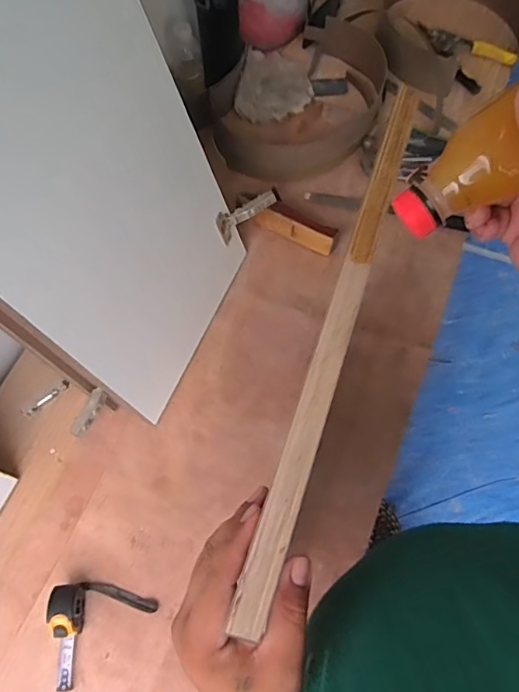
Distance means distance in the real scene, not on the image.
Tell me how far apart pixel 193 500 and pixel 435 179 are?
0.58 m

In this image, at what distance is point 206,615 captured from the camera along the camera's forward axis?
295 millimetres

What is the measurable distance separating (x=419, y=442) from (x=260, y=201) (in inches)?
33.87

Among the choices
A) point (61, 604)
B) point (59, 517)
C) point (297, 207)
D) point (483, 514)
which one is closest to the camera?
point (61, 604)

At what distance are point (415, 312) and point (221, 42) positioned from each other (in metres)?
0.61

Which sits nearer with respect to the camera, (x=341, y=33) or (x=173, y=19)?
(x=173, y=19)

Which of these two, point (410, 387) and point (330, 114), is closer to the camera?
point (410, 387)

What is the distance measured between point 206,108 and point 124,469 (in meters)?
0.66

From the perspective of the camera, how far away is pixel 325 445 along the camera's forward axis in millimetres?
763

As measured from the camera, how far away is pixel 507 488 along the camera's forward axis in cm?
134.8

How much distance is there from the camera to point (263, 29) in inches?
41.83

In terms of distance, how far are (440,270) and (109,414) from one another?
606 millimetres

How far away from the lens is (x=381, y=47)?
1.02 m

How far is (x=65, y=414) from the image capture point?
2.630ft

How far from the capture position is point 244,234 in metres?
0.89

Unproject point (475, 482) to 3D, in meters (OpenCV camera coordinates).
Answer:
(0.570, 0.359, 1.334)

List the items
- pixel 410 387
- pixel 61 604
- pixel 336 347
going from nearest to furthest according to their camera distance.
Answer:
pixel 336 347
pixel 61 604
pixel 410 387

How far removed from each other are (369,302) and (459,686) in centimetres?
67.1

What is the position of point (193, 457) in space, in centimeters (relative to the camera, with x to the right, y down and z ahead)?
(-9.9, 16.8, 76.3)

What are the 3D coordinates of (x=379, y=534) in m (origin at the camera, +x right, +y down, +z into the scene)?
(0.296, 0.465, 1.250)

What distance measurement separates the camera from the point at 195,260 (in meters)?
0.80

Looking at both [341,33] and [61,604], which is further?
[341,33]

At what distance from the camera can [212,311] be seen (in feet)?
2.79
